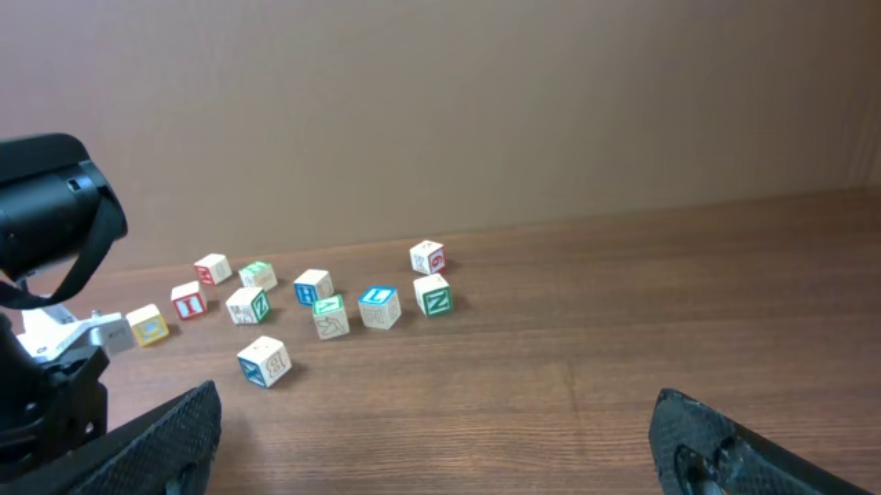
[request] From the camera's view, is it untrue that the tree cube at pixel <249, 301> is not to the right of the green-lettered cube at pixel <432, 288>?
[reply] no
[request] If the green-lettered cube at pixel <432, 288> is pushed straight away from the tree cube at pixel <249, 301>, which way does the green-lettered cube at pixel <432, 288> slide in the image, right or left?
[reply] right
